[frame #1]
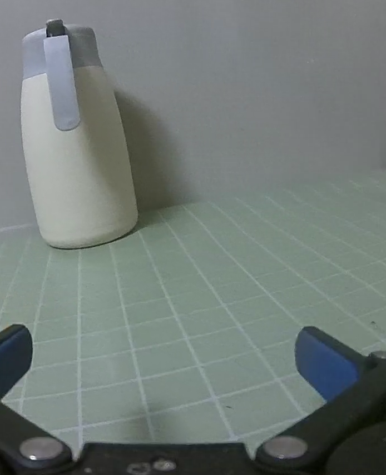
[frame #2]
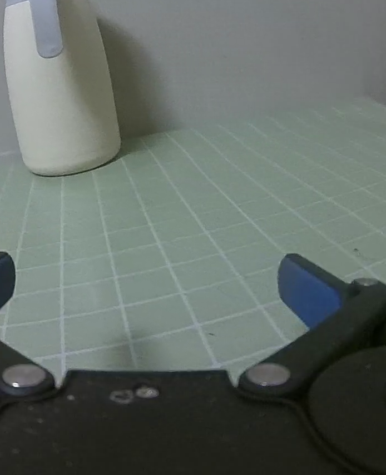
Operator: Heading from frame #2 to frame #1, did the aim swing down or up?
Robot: Up.
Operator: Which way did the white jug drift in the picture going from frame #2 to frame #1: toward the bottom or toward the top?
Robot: Toward the bottom.
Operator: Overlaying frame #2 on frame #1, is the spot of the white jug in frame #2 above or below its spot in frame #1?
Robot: Above.
